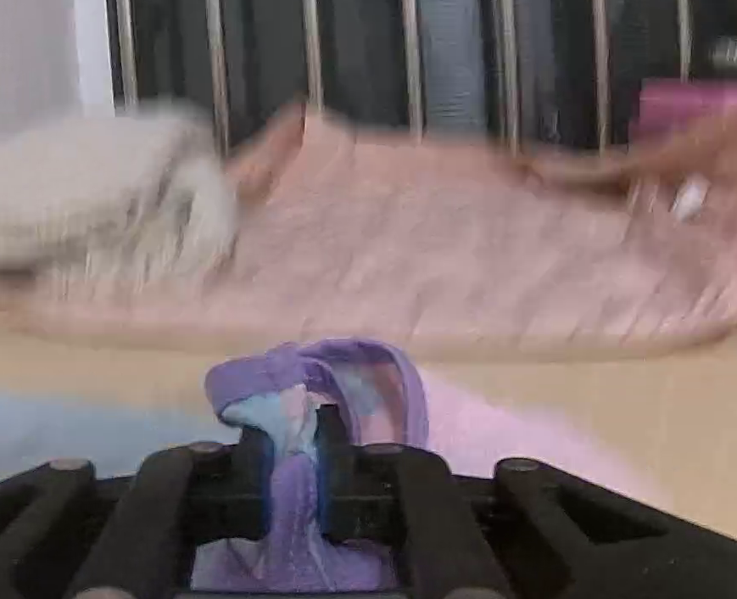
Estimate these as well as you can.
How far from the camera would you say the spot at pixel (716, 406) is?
About 0.260 m.
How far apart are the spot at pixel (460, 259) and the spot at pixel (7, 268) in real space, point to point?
About 0.355 m.
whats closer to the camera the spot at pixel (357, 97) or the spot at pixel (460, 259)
The spot at pixel (460, 259).
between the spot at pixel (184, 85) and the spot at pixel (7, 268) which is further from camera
The spot at pixel (184, 85).
